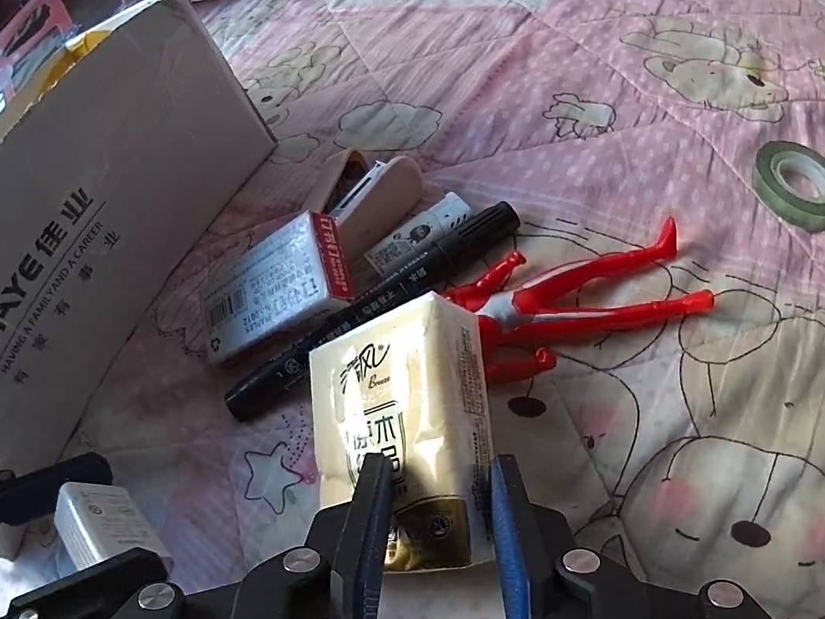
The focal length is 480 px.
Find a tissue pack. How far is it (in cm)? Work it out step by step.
Position in the image: (399, 404)
Edge pixels: (390, 310), (415, 568)
Size in pixels = √((415 − 390)² + (568 − 310)²) = 259 px
Real size ≈ 7.2 cm
Distance = focal length × real size ÷ size in pixels = 480 × 7.2 ÷ 259 = 13.3 cm
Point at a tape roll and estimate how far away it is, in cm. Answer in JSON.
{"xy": [800, 185], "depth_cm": 16.4}
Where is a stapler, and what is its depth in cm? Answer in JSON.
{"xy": [375, 194], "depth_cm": 19.2}
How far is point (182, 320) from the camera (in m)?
0.220
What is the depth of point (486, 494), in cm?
12.2
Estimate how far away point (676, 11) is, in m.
0.246
